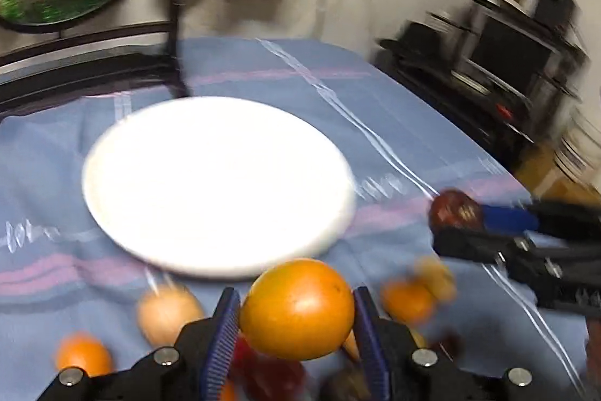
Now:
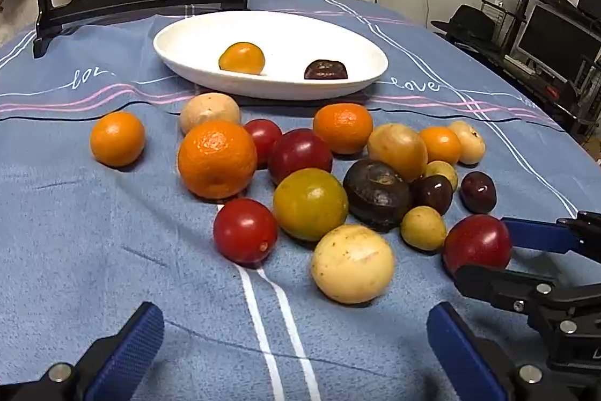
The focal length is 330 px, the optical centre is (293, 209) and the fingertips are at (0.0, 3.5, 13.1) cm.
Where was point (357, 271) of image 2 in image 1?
out of view
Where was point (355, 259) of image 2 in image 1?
out of view
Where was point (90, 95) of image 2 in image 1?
[31, 266]
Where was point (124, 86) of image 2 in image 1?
[64, 261]
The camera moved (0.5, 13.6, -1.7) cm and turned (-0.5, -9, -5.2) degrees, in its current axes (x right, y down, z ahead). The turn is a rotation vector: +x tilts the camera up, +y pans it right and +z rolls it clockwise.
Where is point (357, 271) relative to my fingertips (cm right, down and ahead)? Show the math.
Match in image 1: out of view, so can't triangulate
Depth ≈ 13.8 cm
Right of the camera = (x - centre x) × depth / focal length = (357 - 293) × 13.8 / 330 = 2.7 cm
Down from the camera = (y - centre y) × depth / focal length = (271 - 209) × 13.8 / 330 = 2.6 cm
Offset = (right, down, depth) - fingertips = (2.7, 2.6, 13.8) - (0.0, 3.5, 13.1) = (2.7, -0.9, 0.7) cm
Is that point where the fingertips would close? maybe
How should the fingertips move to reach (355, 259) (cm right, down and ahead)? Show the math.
Match in image 1: out of view, so can't triangulate
Depth ≈ 13.9 cm
Right of the camera = (x - centre x) × depth / focal length = (355 - 293) × 13.9 / 330 = 2.6 cm
Down from the camera = (y - centre y) × depth / focal length = (259 - 209) × 13.9 / 330 = 2.1 cm
Offset = (right, down, depth) - fingertips = (2.6, 2.1, 13.9) - (0.0, 3.5, 13.1) = (2.6, -1.4, 0.8) cm
Is that point where the fingertips would close? maybe
